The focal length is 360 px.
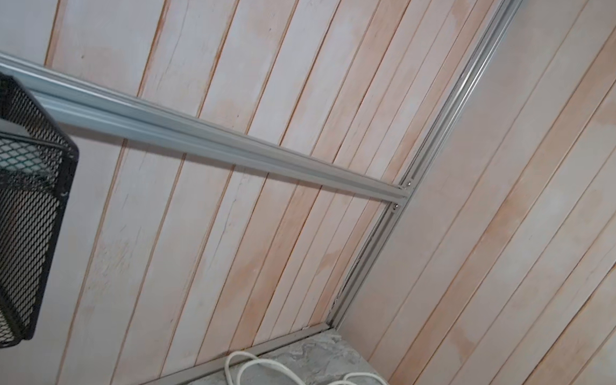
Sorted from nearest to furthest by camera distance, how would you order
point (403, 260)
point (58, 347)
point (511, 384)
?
point (58, 347) → point (511, 384) → point (403, 260)

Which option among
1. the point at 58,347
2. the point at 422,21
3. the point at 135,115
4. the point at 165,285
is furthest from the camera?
the point at 422,21

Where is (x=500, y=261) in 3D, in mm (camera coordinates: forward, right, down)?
(736, 428, 142)

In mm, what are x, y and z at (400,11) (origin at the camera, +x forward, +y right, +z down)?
(600, 153, -267)

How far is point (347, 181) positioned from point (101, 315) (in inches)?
15.57

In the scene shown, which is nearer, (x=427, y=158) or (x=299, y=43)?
(x=299, y=43)

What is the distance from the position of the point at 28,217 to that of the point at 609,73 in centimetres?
89.7

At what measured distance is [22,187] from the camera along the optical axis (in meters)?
0.223

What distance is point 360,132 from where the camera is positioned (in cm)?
67.4

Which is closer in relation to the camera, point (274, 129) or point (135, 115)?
point (135, 115)

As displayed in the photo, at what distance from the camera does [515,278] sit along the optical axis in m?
0.716

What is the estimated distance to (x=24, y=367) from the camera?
1.448 feet

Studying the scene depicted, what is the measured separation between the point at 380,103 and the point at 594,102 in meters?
0.436

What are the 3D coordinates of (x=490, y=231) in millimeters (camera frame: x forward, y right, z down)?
(756, 412, 81)

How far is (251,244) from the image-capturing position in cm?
61.7

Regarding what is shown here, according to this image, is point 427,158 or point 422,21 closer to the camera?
point 422,21

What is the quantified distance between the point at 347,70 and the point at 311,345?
0.549 meters

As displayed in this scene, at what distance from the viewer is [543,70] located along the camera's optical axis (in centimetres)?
72.8

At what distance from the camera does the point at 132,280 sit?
1.604 ft

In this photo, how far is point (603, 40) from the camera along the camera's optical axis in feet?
2.204

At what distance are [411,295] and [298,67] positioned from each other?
0.579 metres

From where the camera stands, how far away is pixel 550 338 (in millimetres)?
663

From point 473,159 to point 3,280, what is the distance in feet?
2.597
